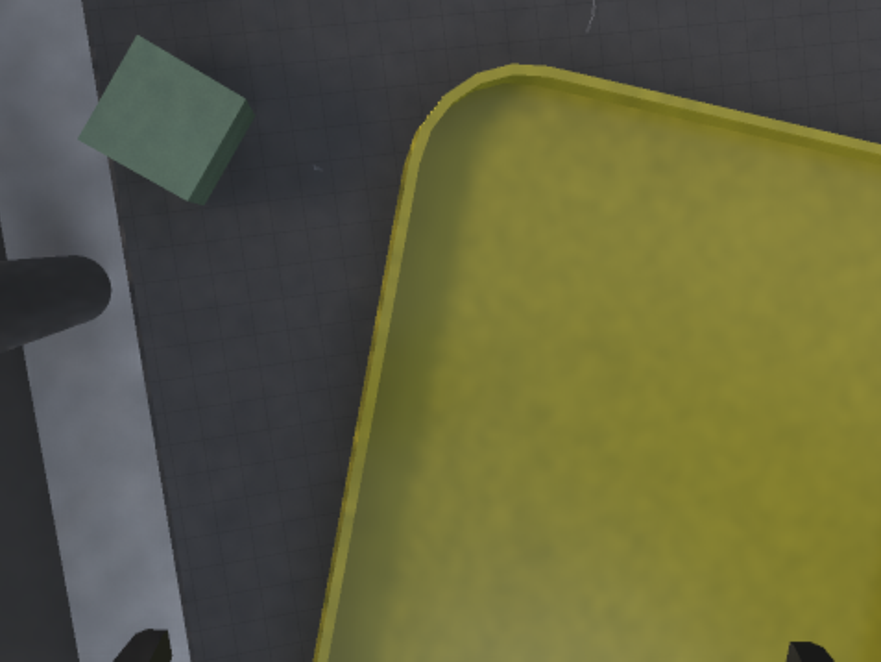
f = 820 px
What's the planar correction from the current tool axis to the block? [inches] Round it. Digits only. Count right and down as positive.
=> [-3, -2]
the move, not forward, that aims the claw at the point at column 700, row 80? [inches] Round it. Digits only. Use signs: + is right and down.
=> [3, -2]
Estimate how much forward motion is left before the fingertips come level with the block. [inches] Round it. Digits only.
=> 5
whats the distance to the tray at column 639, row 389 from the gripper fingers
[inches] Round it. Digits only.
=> 7
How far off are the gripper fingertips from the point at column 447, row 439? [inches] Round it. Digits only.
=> 6
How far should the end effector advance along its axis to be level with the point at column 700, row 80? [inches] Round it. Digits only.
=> 8
